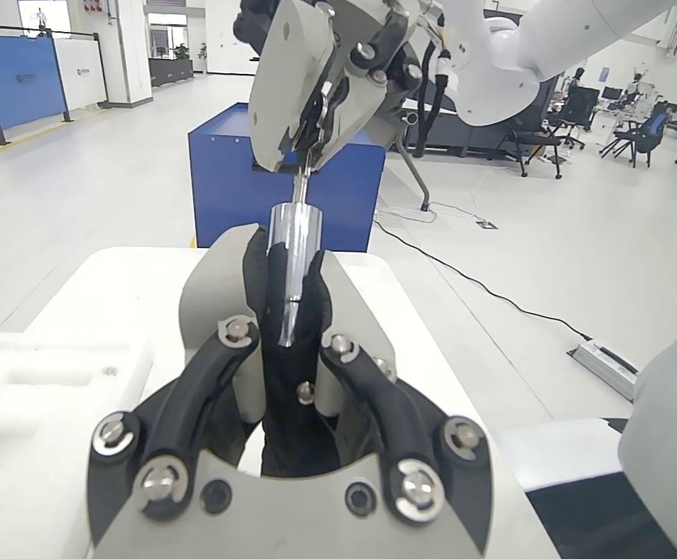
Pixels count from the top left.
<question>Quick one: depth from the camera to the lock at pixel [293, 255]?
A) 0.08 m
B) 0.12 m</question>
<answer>B)</answer>
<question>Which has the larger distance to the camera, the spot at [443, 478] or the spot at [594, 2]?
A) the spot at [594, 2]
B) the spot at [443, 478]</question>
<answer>A)</answer>
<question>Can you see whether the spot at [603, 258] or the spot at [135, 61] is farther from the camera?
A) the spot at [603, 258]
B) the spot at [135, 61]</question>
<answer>B)</answer>
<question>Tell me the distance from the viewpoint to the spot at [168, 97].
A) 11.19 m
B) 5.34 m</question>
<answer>B)</answer>
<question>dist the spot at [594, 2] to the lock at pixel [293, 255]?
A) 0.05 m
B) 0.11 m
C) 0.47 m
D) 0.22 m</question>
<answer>C)</answer>
